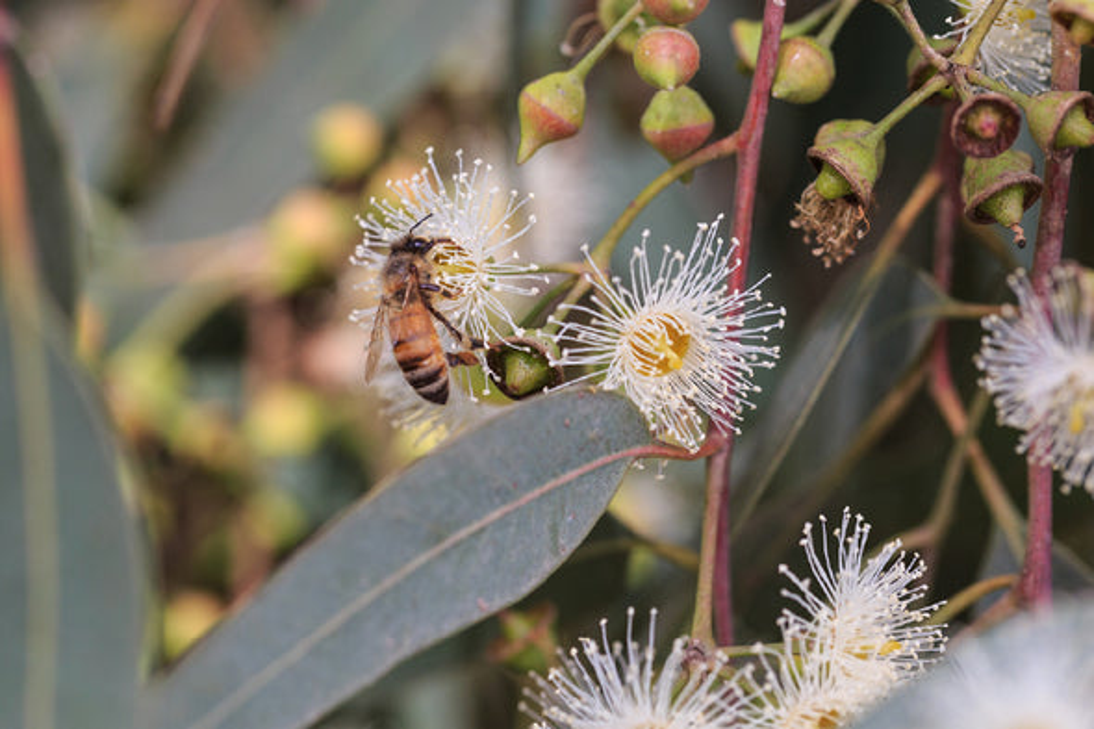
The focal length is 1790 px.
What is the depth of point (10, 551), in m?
0.160
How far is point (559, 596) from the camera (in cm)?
16.4
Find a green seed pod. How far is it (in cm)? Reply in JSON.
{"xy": [1000, 190], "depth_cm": 12.8}
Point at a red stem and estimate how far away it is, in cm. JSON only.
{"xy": [1043, 279], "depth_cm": 12.9}
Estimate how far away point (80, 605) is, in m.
0.158
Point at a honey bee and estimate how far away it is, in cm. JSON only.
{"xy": [416, 319], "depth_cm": 15.0}
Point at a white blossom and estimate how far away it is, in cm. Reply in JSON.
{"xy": [675, 338], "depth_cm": 14.8}
